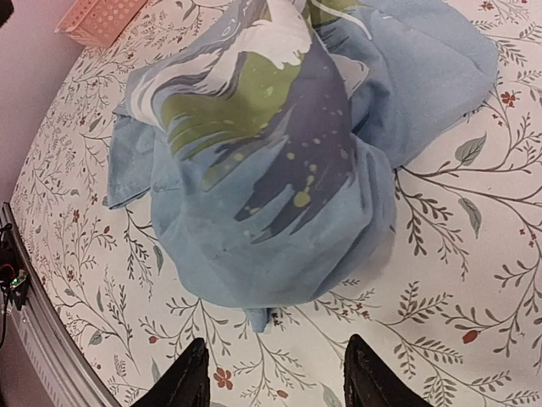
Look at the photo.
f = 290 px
pixel x=288, y=370 camera depth: 7 inches
pixel x=475, y=337 camera depth: 5 inches
pixel x=445, y=365 camera depth: 5 inches
pixel x=89, y=217 camera depth: 12 inches
pixel x=56, y=337 camera depth: 11 inches
pixel x=410, y=248 camera depth: 7 inches
distance camera to pixel x=327, y=359: 7 inches
